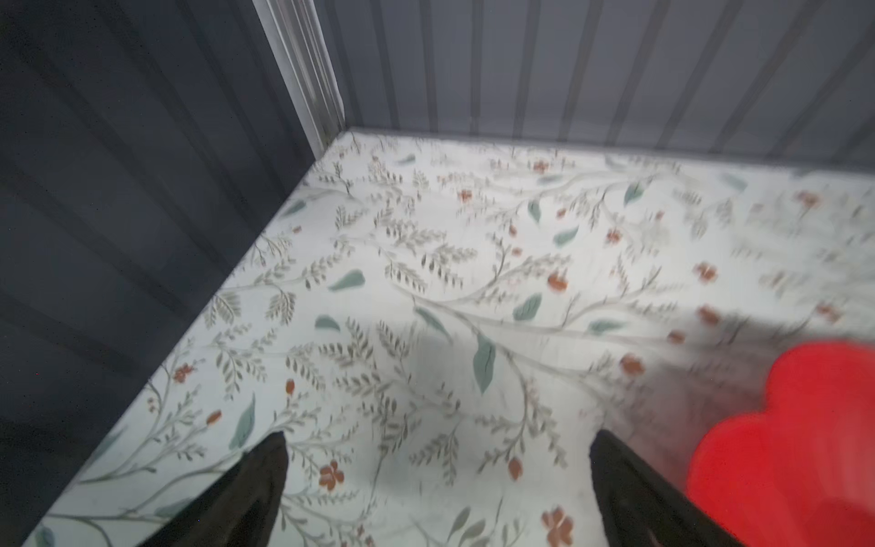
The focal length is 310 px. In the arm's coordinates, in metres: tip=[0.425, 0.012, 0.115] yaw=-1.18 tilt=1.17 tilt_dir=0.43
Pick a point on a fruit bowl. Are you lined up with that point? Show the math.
Fruit bowl: pixel (795, 450)
Where the gripper would land if lowered vertically: (448, 496)
Gap right in the picture ≈ 0.168 m
Gap up in the picture ≈ 0.011 m
Picture right, in the arm's axes = (cos(yaw), sin(yaw)) = (cos(-1.18), sin(-1.18)) = (0.381, -0.925)
Picture up, in the arm's axes = (-sin(yaw), cos(yaw)) = (0.925, 0.381)
Move = gap right × picture right + gap up × picture up = 0.168 × (0.381, -0.925) + 0.011 × (0.925, 0.381) = (0.074, -0.151) m
Target = tip + move = (0.425, 0.012) + (0.074, -0.151) = (0.499, -0.139) m
Length of the move = √(0.074² + (-0.151)²) = 0.168 m
Lined up (within 0.02 m)? 0.168 ≥ 0.02, so no
